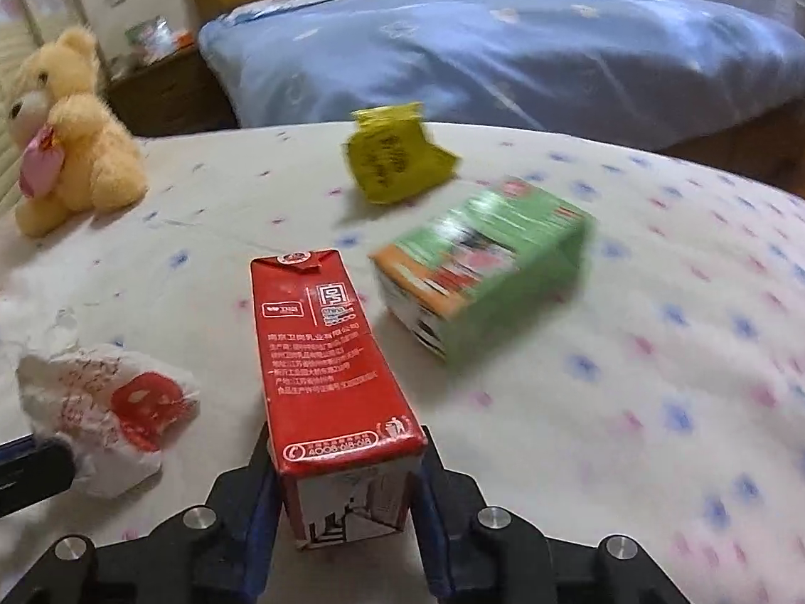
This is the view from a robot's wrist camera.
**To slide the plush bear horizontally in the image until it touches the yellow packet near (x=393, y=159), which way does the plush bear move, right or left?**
right

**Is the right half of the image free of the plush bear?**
yes

